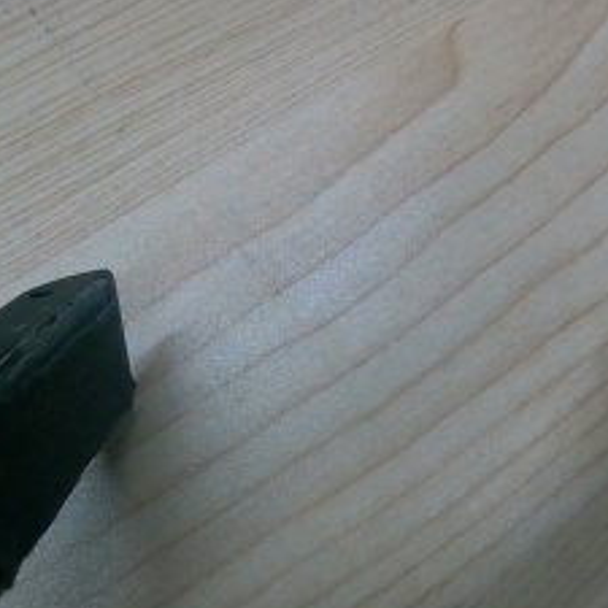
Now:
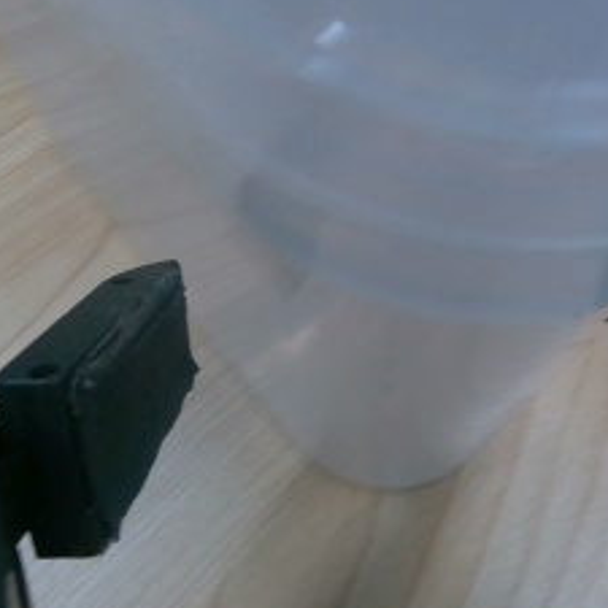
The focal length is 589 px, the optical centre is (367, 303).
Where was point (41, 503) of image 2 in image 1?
on the gripper
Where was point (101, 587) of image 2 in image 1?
[344, 8]
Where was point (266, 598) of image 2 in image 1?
[498, 39]
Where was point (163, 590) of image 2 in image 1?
[401, 19]
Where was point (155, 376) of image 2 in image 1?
on the gripper
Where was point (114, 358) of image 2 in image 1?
on the gripper
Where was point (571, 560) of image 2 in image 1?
out of view
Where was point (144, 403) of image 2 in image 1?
on the gripper
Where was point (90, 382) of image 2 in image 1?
on the gripper
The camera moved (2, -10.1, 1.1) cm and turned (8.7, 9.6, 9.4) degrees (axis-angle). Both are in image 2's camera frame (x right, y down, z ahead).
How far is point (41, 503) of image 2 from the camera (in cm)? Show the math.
Match in image 1: it moves with the camera, so can't triangulate
Depth ≈ 6.9 cm
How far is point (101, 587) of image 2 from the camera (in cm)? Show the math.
Match in image 1: (344, 8)
Lens distortion: small
With the camera's turn undone = (344, 8) rotated by (-8.7, -9.6, -9.4) degrees = (209, 122)
Disparity in y = 122 − 587 = -465 px
Pixels from centre = 122 − 303 = -181 px
Depth = (focal length × move down − pixels from centre × move ahead) / disparity = (589 × (-10.1) − (-181) × 1.1) / (-465) = (-5948.9 − (-199.1)) / (-465) = -5749.8 / (-465) = 12.4 cm
